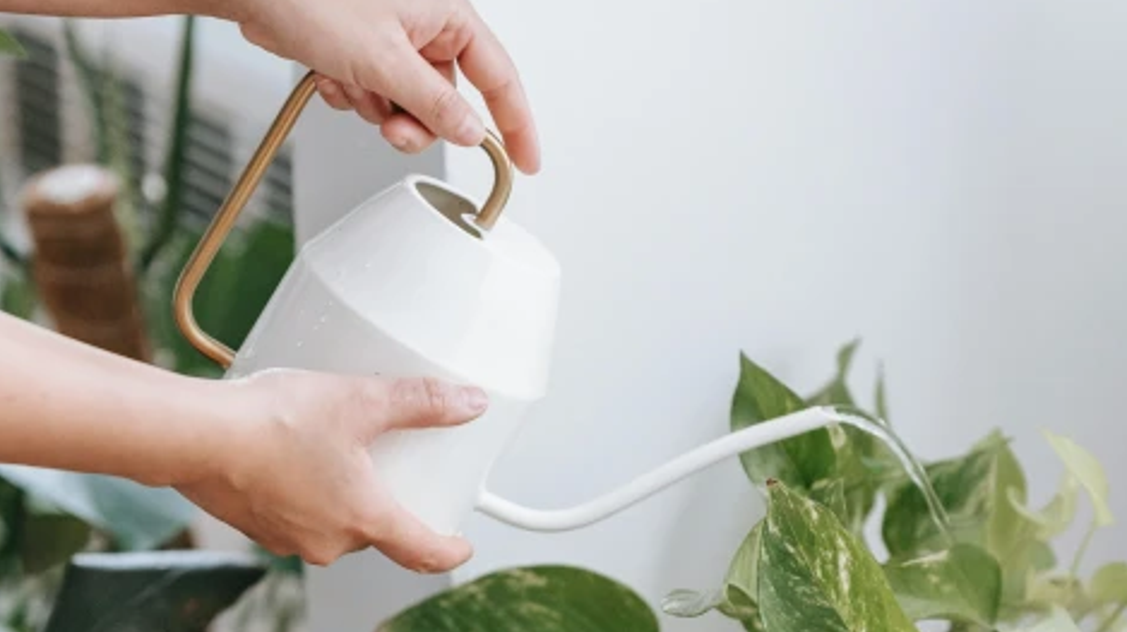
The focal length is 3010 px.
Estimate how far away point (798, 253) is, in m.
1.64
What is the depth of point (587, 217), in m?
1.54
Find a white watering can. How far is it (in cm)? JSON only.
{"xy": [438, 328], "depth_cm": 119.5}
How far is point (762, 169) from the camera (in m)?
1.61
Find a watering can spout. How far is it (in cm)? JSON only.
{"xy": [662, 472], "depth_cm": 131.8}
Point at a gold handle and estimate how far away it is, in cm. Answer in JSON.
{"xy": [251, 188], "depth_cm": 127.9}
